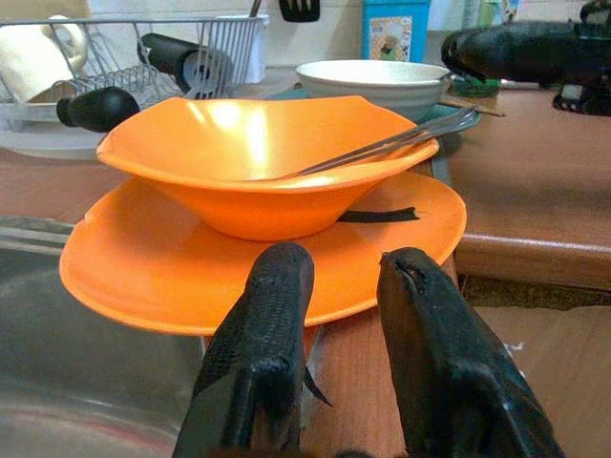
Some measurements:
**Compared with the surface at column 386, row 443, is the surface at column 64, row 267 farther from the camera?**
yes

**The surface at column 518, row 343: more than 0.2 meters from the lens or not?**
yes

**Let me know the depth of the surface at column 491, row 344. Reply in plain English.**
Around 0.064 meters.

**Quick check: how far is the surface at column 518, row 343 from the surface at column 491, row 344? Reply in plain English.**
Roughly 0.306 meters.

**Find the distance between the surface at column 430, row 191 and the camera. Reply in plain English.**
Looks like 0.264 meters.

